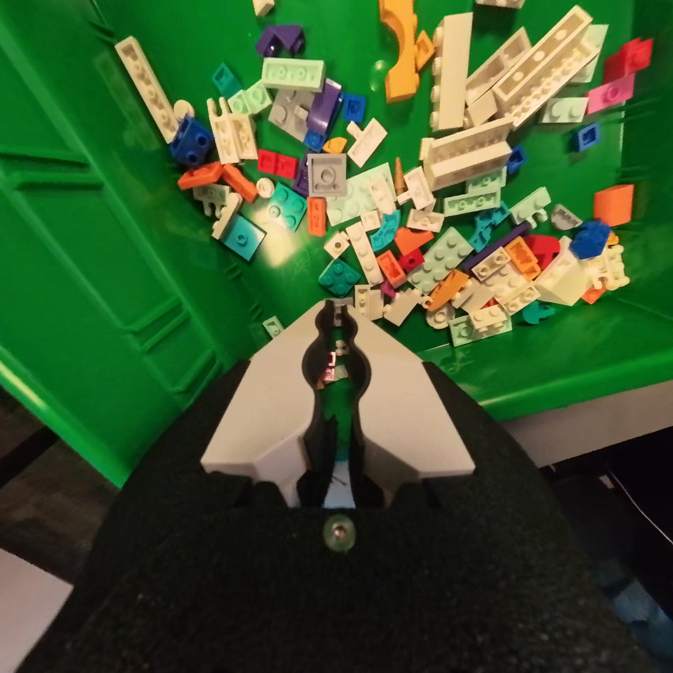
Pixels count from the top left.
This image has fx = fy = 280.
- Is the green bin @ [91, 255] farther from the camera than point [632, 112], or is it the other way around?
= point [632, 112]
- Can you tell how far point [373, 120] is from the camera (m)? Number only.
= 0.112
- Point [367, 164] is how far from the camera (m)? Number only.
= 0.125
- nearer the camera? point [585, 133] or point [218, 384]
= point [218, 384]
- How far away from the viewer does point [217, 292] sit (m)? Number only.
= 0.125
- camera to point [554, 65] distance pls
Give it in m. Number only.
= 0.103
